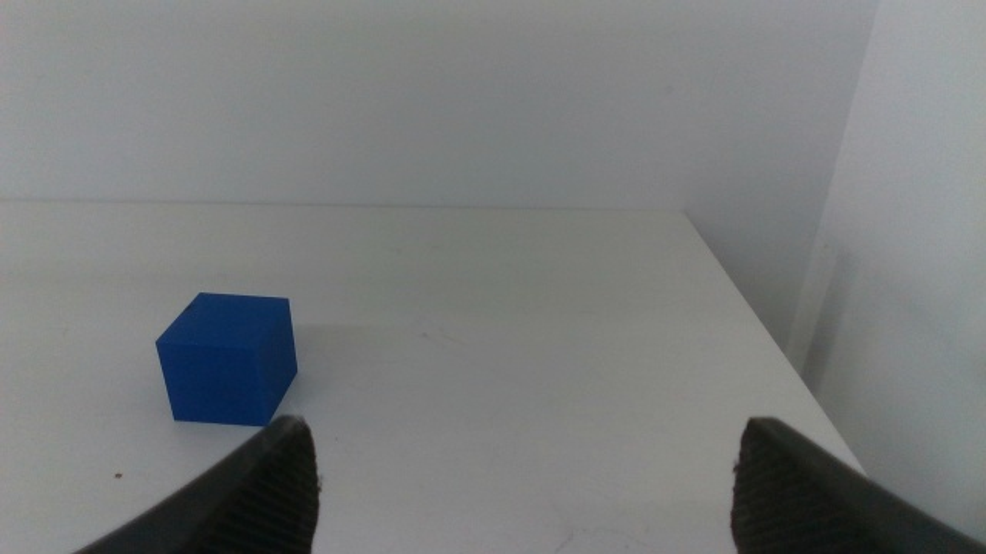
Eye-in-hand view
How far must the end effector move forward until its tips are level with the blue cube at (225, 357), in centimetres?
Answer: That'd be 21.3 centimetres.
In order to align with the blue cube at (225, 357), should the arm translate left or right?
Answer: Pretty sure it's left.
